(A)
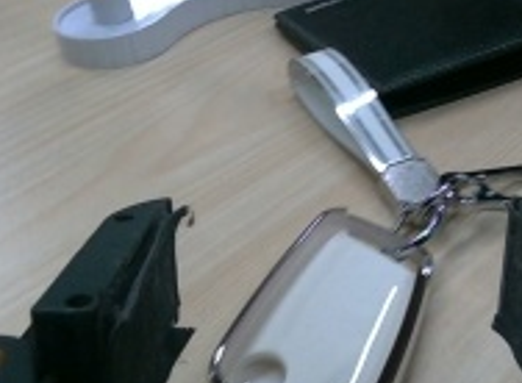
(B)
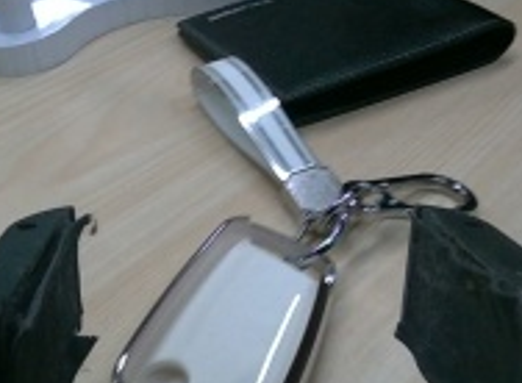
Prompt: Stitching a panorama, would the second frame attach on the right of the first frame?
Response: yes

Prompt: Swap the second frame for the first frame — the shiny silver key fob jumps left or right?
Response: right

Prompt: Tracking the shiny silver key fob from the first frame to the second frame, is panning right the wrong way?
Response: yes

